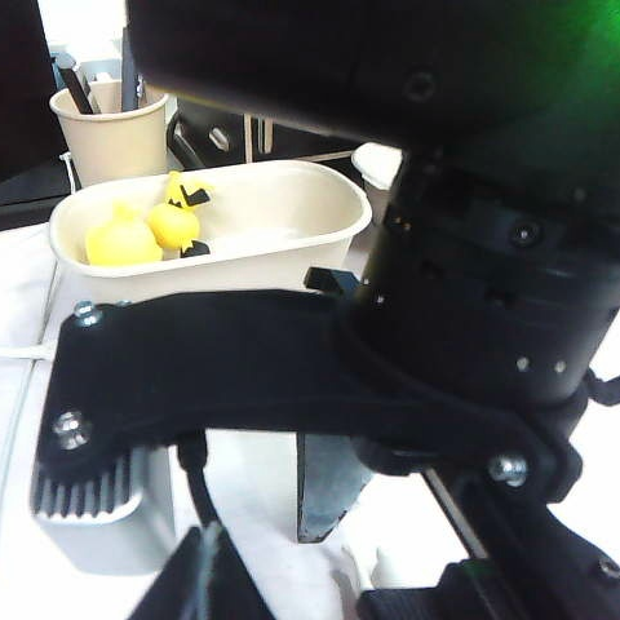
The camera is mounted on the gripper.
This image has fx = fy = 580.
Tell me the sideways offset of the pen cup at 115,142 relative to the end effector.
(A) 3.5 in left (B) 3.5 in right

A

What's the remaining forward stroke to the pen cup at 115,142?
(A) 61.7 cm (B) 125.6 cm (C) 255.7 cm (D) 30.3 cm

D

